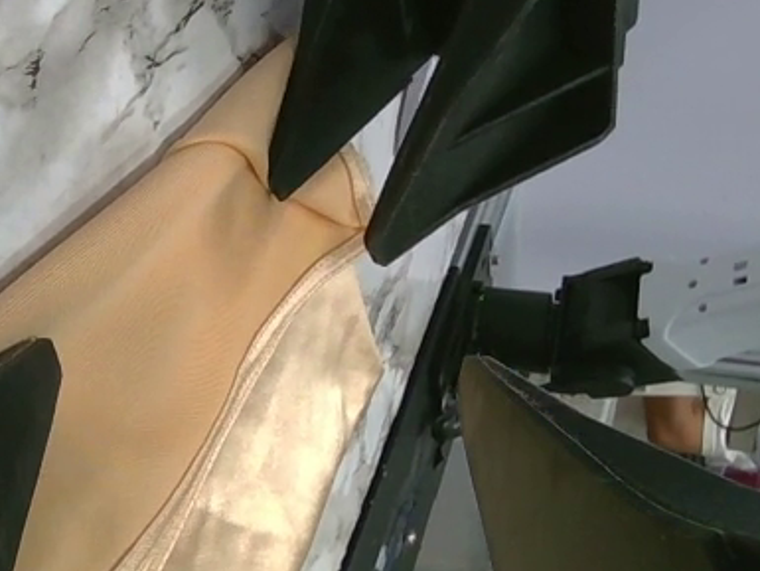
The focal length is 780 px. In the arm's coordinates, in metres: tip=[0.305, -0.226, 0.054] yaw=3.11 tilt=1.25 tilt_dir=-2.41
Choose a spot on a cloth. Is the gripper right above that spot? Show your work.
Cloth: pixel (200, 311)
Spot straight below the gripper: (85, 353)
Gap right in the picture: about 0.048 m
Gap up in the picture: about 0.000 m
Picture right, in the arm's axes = (cos(yaw), sin(yaw)) = (cos(3.11), sin(3.11)) = (-1.000, 0.032)
Picture up, in the arm's axes = (-sin(yaw), cos(yaw)) = (-0.032, -1.000)
Move = gap right * picture right + gap up * picture up = 0.048 * (-1.000, 0.032) + 0.000 * (-0.032, -1.000) = (-0.048, 0.002) m
New position = tip + move = (0.305, -0.226) + (-0.048, 0.002) = (0.257, -0.224) m
Length of the move = sqrt((-0.048)^2 + 0.002^2) = 0.048 m
Lined up (within 0.02 m)? 0.048 >= 0.02, so no
